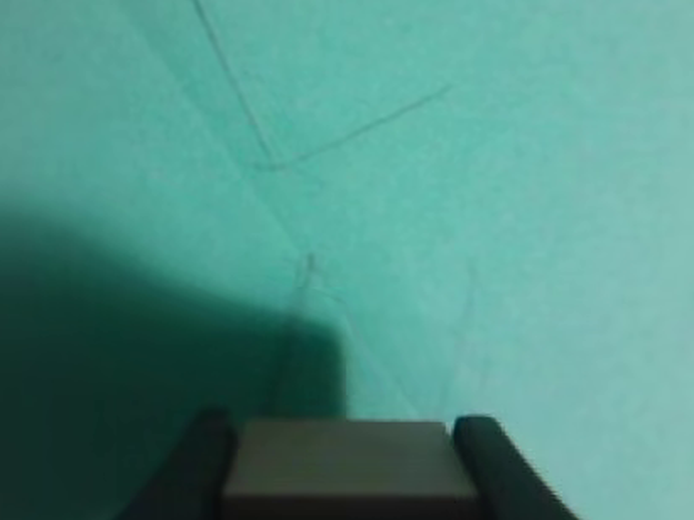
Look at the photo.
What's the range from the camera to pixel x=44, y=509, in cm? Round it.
Maybe 15 cm.
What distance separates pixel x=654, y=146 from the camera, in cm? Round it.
The depth is 14 cm.
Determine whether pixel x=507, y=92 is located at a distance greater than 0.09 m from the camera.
Yes
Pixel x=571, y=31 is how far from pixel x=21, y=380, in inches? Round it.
approx 4 in
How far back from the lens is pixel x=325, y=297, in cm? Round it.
14 cm, roughly.
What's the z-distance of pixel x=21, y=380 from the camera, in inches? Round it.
That's 6 in.
